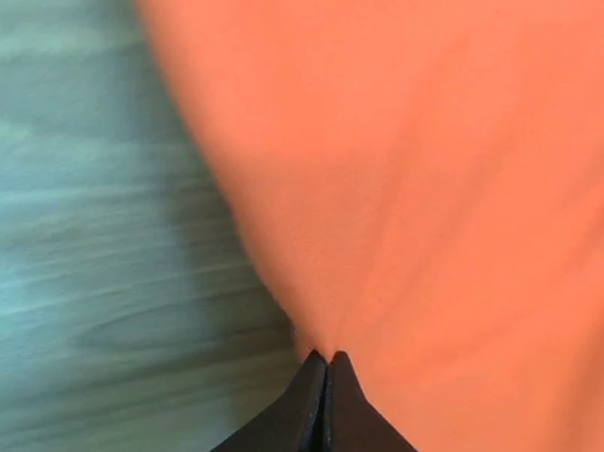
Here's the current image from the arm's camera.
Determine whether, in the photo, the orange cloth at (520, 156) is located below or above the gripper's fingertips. above
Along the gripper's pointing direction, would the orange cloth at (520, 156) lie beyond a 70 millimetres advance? yes
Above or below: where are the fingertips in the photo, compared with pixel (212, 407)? above
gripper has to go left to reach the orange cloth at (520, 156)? no
